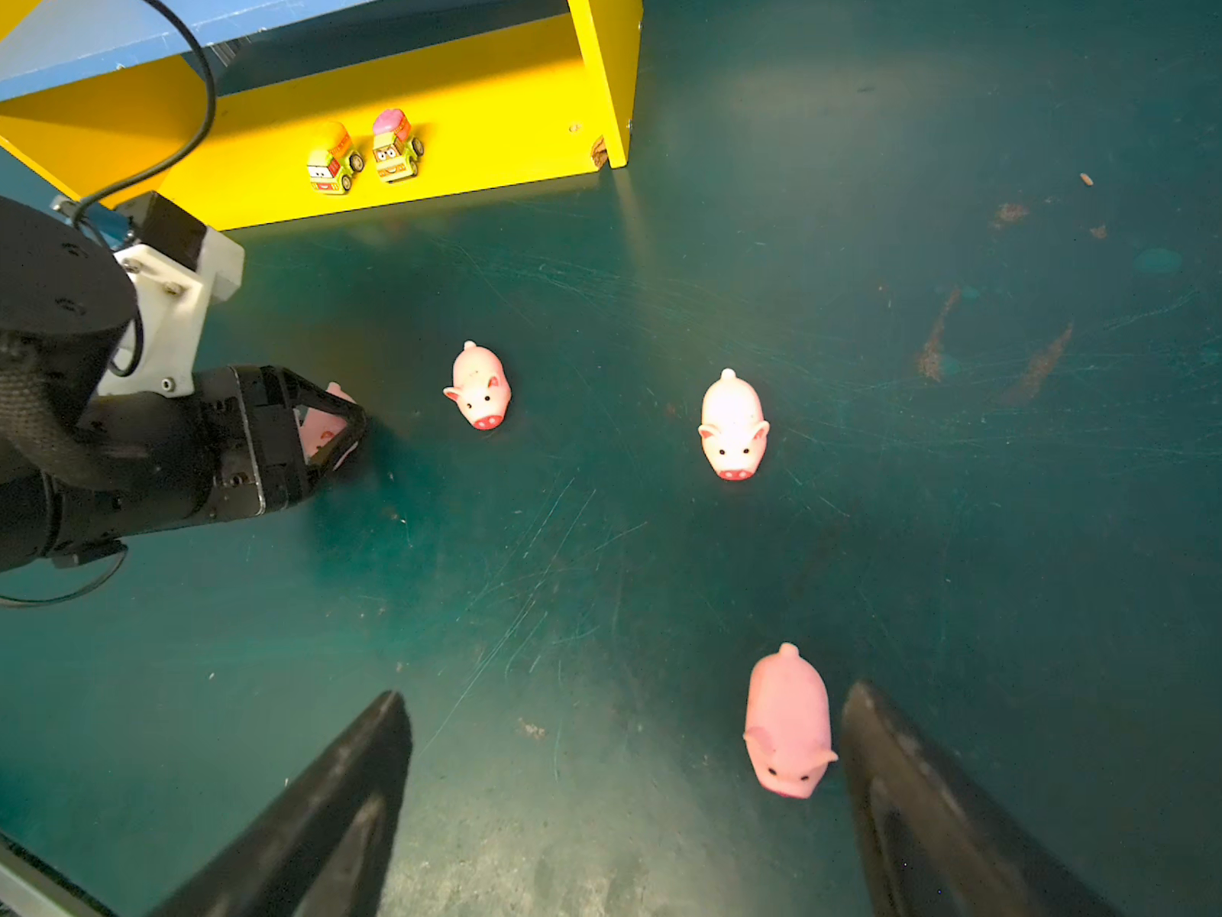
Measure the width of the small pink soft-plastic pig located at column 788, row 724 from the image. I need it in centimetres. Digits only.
3.2
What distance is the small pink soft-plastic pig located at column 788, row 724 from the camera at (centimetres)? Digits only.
19.8
